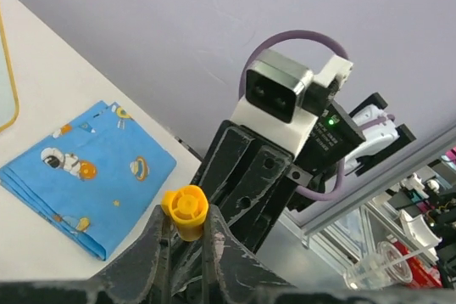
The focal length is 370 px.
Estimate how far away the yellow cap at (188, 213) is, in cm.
12.0
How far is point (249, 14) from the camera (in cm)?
69.2
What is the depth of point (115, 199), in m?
0.56
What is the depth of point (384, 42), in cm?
65.1
